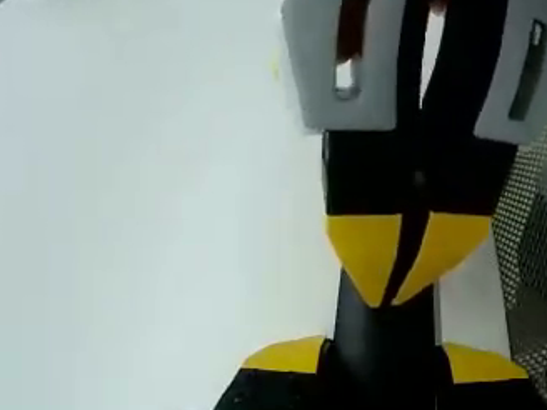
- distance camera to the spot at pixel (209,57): 26.9 centimetres
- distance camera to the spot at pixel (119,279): 16.1 centimetres
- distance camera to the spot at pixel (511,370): 7.1 centimetres
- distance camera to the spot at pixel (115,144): 21.8 centimetres
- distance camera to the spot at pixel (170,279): 15.9 centimetres
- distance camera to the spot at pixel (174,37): 30.1 centimetres
